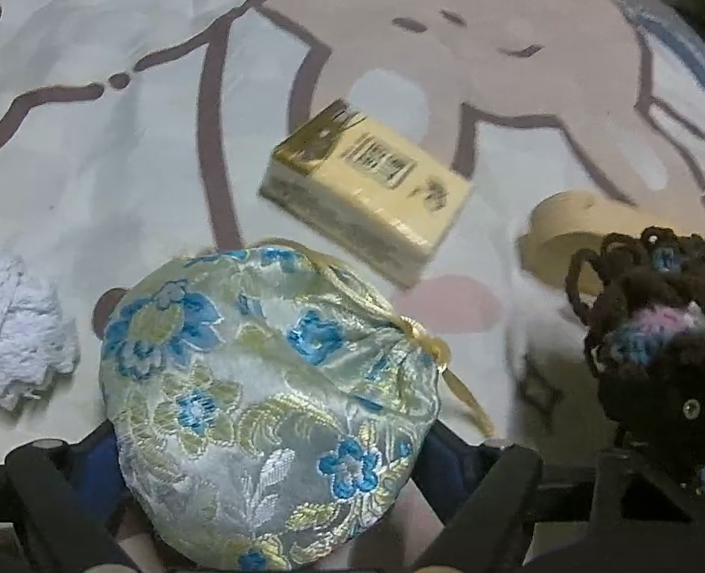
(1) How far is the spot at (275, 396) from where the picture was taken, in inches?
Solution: 4.6 in.
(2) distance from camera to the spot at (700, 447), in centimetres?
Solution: 13.5 cm.
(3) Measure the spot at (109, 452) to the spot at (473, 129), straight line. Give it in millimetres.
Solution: 242 mm.
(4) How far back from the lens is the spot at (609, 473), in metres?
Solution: 0.089 m.
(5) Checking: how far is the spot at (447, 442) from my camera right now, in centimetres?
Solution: 12.4 cm.
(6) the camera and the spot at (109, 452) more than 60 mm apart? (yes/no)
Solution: Yes.
